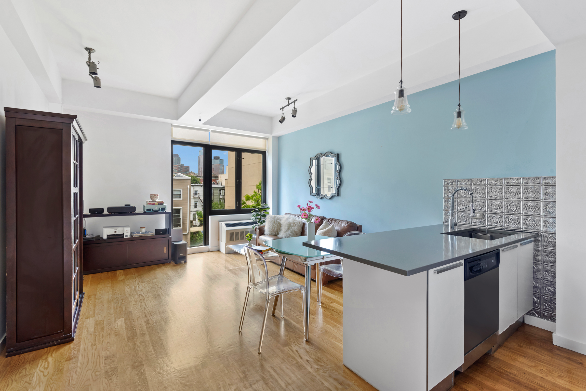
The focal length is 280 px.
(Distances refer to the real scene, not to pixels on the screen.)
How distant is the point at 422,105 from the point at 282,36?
204 centimetres

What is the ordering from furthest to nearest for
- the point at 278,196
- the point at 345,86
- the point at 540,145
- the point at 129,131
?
the point at 278,196 → the point at 129,131 → the point at 345,86 → the point at 540,145

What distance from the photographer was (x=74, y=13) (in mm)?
2545

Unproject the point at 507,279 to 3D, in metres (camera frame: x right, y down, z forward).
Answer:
(1.68, 0.66, 2.20)

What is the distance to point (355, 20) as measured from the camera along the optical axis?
2555 millimetres

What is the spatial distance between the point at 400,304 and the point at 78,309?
317 centimetres

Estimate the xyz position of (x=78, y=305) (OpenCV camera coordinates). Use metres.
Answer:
(-2.26, 1.16, 2.97)

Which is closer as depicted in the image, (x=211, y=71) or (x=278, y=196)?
(x=211, y=71)

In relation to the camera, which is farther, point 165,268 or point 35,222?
point 165,268

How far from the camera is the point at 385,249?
1.89 metres

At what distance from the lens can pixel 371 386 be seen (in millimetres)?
1831

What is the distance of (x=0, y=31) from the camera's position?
2160 mm

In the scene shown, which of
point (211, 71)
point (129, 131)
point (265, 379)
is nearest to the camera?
point (265, 379)

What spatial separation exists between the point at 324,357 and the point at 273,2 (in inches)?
109

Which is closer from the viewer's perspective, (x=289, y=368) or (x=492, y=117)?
(x=289, y=368)

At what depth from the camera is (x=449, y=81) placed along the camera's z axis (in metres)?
3.08

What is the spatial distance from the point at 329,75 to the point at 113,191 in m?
3.96

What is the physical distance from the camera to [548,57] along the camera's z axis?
97.3 inches

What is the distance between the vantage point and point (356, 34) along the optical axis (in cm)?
278

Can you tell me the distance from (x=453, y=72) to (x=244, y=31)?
2.09m

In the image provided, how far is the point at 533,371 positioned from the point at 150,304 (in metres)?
3.48

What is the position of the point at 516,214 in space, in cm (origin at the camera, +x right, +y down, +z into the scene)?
(209, 18, 263)

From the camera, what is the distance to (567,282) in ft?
7.17
